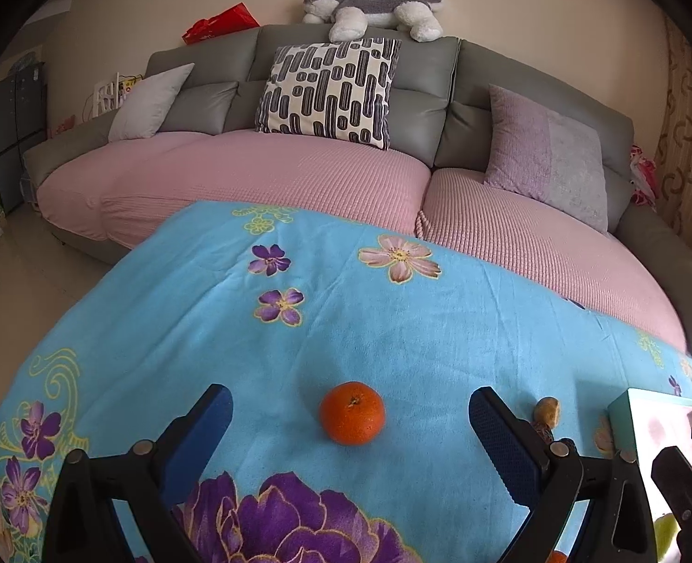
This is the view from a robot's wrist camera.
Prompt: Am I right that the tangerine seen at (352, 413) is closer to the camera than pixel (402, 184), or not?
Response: yes

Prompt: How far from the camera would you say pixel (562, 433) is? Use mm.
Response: about 156 millimetres

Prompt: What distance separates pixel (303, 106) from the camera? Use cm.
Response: about 65.4 centimetres

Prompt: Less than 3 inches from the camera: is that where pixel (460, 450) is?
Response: no

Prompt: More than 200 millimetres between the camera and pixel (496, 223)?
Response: yes

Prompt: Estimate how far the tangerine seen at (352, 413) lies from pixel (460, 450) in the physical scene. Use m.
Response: about 0.080 metres

